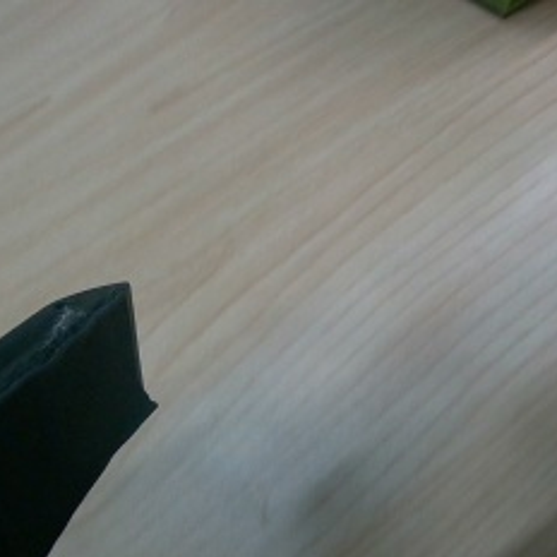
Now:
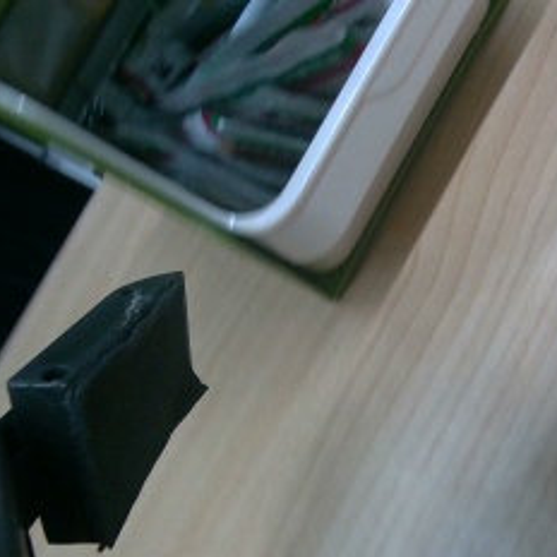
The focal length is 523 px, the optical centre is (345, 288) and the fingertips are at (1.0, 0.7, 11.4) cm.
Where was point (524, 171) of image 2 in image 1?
out of view
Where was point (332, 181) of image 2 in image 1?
out of view
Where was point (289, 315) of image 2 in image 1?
[424, 25]
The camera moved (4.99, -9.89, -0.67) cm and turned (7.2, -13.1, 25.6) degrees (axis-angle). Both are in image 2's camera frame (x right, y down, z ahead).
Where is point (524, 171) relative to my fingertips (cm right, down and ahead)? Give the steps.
In image 1: out of view, so can't triangulate
Depth ≈ 16.2 cm
Right of the camera = (x - centre x) · depth / focal length = (524 - 345) · 16.2 / 523 = 5.5 cm
Down from the camera = (y - centre y) · depth / focal length = (171 - 288) · 16.2 / 523 = -3.6 cm
From the fingertips = (right, down, depth) - fingertips = (5.5, -3.6, 16.2) - (1.0, 0.7, 11.4) = (4.5, -4.3, 4.8) cm
If I closed now, would that point be between the fingertips? no
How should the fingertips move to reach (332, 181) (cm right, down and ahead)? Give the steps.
In image 1: out of view, so can't triangulate
Depth ≈ 12.8 cm
Right of the camera = (x - centre x) · depth / focal length = (332 - 345) · 12.8 / 523 = -0.3 cm
Down from the camera = (y - centre y) · depth / focal length = (181 - 288) · 12.8 / 523 = -2.6 cm
From the fingertips = (right, down, depth) - fingertips = (-0.3, -2.6, 12.8) - (1.0, 0.7, 11.4) = (-1.3, -3.3, 1.4) cm
If I closed now, would that point be between the fingertips? no
